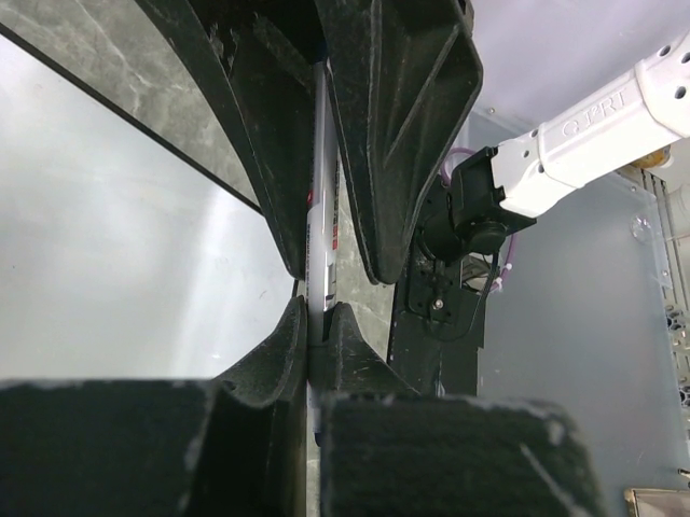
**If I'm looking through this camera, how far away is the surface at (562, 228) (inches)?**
25.5 in

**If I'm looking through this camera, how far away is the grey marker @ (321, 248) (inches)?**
5.2 in

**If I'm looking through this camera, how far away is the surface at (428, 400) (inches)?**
1.3 in

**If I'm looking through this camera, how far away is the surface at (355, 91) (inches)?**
4.2 in

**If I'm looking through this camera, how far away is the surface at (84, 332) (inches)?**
9.3 in

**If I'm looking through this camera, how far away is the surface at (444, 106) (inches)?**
5.5 in

